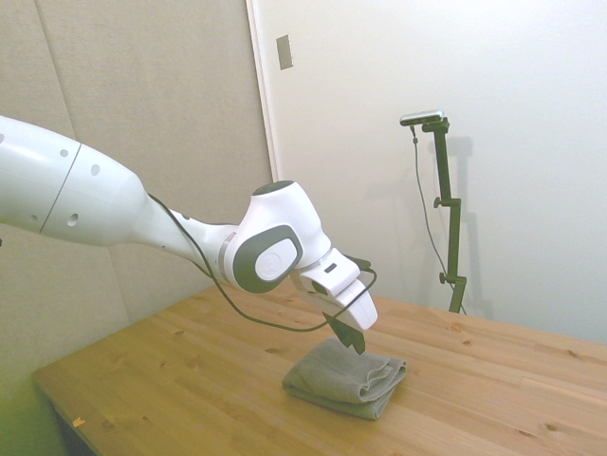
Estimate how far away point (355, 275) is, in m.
0.566
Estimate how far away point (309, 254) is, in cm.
57.8
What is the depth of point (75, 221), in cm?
38.8
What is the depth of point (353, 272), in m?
0.566
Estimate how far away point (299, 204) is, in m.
0.556
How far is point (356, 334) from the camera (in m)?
0.661
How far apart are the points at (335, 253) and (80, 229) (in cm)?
35.7
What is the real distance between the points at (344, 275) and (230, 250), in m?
0.172
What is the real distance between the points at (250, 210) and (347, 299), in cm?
19.5
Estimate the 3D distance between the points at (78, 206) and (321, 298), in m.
0.394
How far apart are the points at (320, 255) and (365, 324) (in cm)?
12.5
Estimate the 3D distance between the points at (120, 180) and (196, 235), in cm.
18.9
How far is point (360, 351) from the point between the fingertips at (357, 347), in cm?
2.0
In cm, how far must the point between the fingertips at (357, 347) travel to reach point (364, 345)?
2.3
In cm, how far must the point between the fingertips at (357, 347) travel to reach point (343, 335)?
3.4
